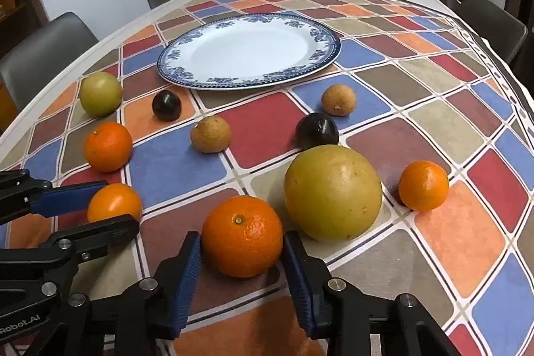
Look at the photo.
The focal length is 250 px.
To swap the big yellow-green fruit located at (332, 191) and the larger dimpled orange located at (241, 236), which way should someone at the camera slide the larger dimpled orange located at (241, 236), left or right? right
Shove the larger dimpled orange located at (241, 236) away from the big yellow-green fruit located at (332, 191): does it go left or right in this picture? left
